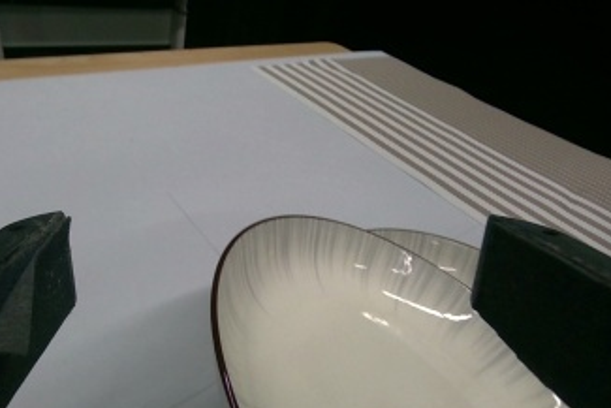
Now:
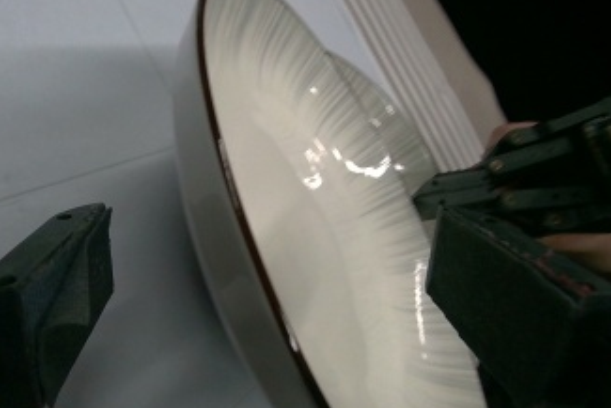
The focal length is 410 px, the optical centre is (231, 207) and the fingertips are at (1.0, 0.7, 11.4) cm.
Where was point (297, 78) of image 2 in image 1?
[358, 261]
